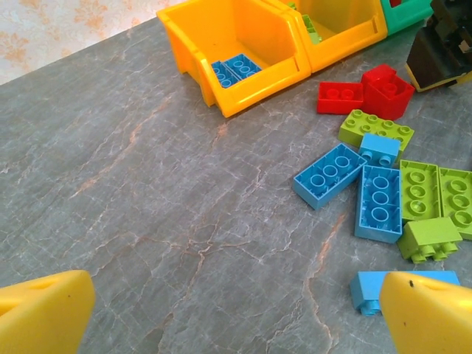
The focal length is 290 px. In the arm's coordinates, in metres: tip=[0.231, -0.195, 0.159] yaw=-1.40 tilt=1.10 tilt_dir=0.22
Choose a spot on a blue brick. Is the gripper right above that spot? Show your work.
Blue brick: at (366, 289)
Where the gripper would land: (259, 346)
Gap right in the image ≈ 0.076 m
Gap up in the image ≈ 0.029 m
Image right, in the arm's axes = (cos(yaw), sin(yaw)) = (cos(-1.40), sin(-1.40)) = (0.170, -0.985)
Image up, in the arm's axes = (-sin(yaw), cos(yaw)) = (0.985, 0.170)
Move = gap right * image right + gap up * image up = 0.076 * (0.170, -0.985) + 0.029 * (0.985, 0.170) = (0.041, -0.070) m
New position = tip + move = (0.231, -0.195) + (0.041, -0.070) = (0.272, -0.265) m
Distance to move = sqrt(0.041^2 + (-0.070)^2) = 0.081 m
Lined up (within 0.02 m)? 0.081 >= 0.02, so no
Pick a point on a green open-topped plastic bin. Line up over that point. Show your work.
Green open-topped plastic bin: at (406, 11)
Where the gripper would land: (259, 346)
Gap right in the image ≈ 0.212 m
Gap up in the image ≈ 0.364 m
Image right, in the arm's axes = (cos(yaw), sin(yaw)) = (cos(-1.40), sin(-1.40)) = (0.170, -0.985)
Image up, in the arm's axes = (-sin(yaw), cos(yaw)) = (0.985, 0.170)
Move = gap right * image right + gap up * image up = 0.212 * (0.170, -0.985) + 0.364 * (0.985, 0.170) = (0.395, -0.147) m
New position = tip + move = (0.231, -0.195) + (0.395, -0.147) = (0.626, -0.342) m
Distance to move = sqrt(0.395^2 + (-0.147)^2) = 0.421 m
Already lined up (within 0.02 m)? 0.421 >= 0.02, so no
